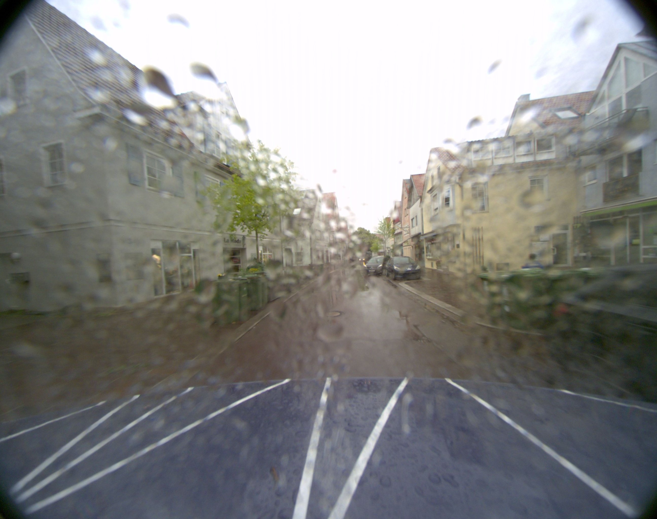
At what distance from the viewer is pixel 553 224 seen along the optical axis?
45.2 feet

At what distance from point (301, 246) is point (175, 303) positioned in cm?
2189

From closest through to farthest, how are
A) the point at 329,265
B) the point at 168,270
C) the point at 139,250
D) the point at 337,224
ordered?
the point at 139,250, the point at 168,270, the point at 329,265, the point at 337,224

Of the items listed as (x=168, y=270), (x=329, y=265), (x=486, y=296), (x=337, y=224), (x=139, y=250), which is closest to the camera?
(x=486, y=296)

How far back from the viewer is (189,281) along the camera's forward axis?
10.5 m

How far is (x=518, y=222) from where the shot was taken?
46.2ft

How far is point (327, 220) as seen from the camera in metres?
37.1

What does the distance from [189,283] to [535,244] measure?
62.8ft

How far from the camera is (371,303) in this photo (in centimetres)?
846

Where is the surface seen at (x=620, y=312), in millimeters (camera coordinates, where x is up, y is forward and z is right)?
(-448, 2049, 2578)

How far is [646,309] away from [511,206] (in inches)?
606

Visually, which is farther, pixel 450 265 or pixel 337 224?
pixel 337 224

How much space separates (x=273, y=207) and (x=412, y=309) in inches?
232

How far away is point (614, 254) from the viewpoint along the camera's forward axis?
11.7 meters

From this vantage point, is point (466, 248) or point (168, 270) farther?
point (466, 248)

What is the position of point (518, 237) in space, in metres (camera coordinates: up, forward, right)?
(1.51, 14.13, 11.58)

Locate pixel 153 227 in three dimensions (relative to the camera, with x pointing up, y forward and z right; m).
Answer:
(1.27, 8.40, -6.42)

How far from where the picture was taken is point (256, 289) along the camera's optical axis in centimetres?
692

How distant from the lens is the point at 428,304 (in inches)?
308

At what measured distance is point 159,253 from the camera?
28.6ft

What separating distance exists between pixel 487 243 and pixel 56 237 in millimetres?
20118

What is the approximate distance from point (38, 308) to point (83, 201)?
14.3 feet

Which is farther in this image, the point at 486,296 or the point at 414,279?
the point at 414,279
